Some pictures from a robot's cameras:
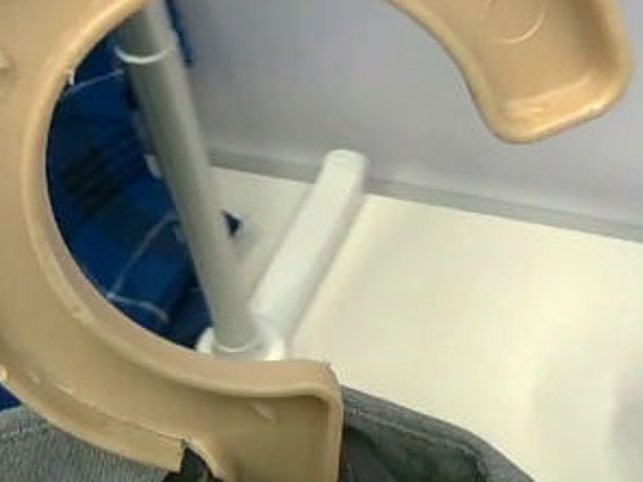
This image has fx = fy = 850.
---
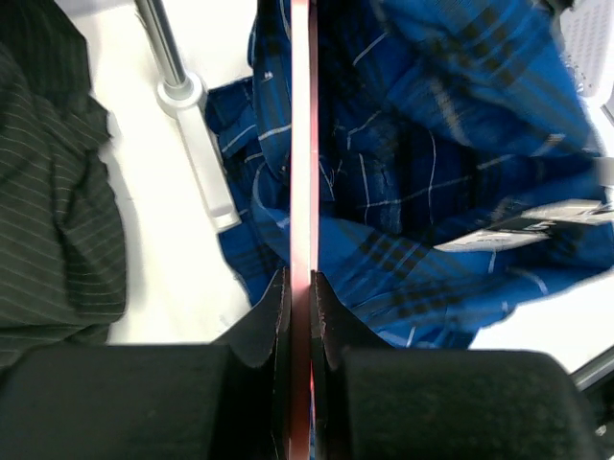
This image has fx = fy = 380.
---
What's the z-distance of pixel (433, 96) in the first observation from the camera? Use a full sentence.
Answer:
From the lens, pixel (433, 96) in the first observation is about 58.5 centimetres away.
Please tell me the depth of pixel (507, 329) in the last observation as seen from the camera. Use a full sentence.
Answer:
Pixel (507, 329) in the last observation appears at a camera distance of 46.5 centimetres.
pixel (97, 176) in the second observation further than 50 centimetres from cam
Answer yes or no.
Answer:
No
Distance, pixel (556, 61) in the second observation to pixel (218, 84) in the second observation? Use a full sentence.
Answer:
The distance separating pixel (556, 61) in the second observation and pixel (218, 84) in the second observation is roughly 42.1 centimetres.
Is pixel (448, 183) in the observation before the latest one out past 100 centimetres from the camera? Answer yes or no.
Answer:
No
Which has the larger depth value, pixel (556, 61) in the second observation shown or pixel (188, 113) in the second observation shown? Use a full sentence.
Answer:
Between pixel (556, 61) in the second observation shown and pixel (188, 113) in the second observation shown, the more distant from the lens is pixel (188, 113) in the second observation shown.
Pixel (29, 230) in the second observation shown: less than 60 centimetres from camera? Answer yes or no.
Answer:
Yes
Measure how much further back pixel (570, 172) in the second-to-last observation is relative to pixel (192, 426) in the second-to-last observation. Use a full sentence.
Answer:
Relative to pixel (192, 426) in the second-to-last observation, pixel (570, 172) in the second-to-last observation is further back by 48.8 centimetres.
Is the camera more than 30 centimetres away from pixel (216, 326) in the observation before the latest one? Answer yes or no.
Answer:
Yes
